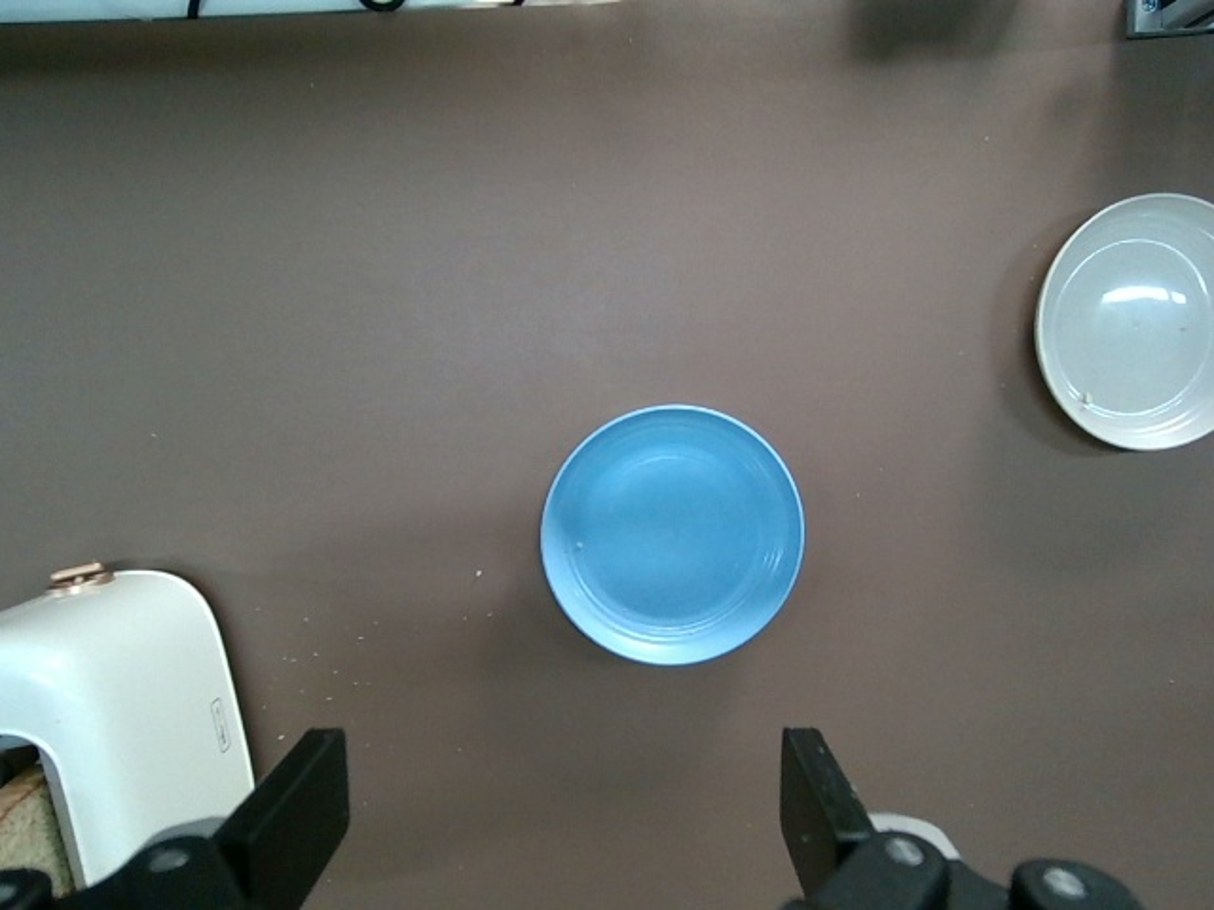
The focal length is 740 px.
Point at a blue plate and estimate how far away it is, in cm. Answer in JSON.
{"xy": [672, 535], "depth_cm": 56.7}
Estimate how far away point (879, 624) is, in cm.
59.6
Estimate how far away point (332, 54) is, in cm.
52.3
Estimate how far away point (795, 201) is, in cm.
55.9
